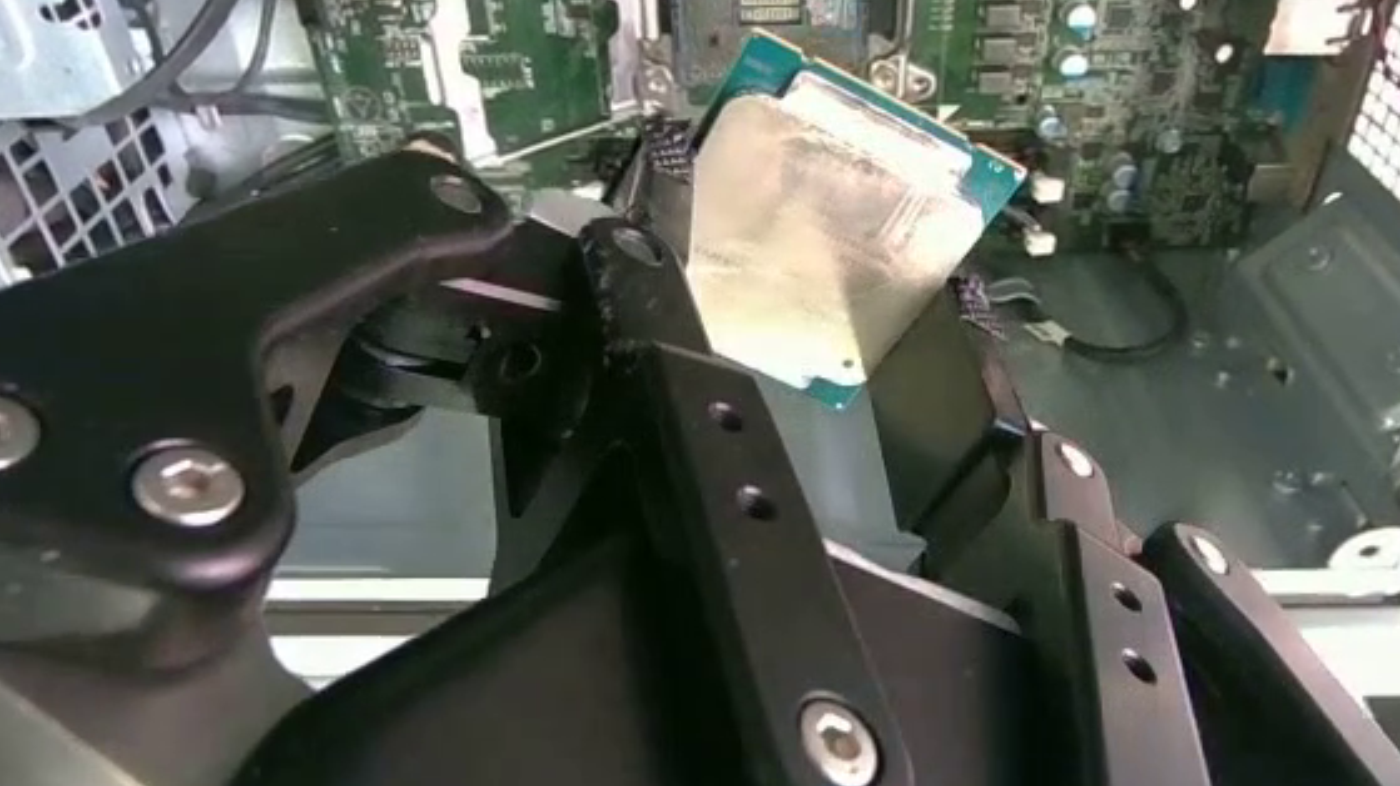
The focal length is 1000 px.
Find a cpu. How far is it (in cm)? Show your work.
Pixel: (842, 206)
Edges: (693, 135), (928, 301)
Size in pixels = √((928 − 693)² + (301 − 135)²) = 288 px
Real size ≈ 4.3 cm
Distance from the camera = focal length × real size / size in pixels = 1000 × 4.3 / 288 = 14.9 cm
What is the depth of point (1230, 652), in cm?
10.0
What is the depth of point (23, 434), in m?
0.058
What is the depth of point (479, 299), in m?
0.101
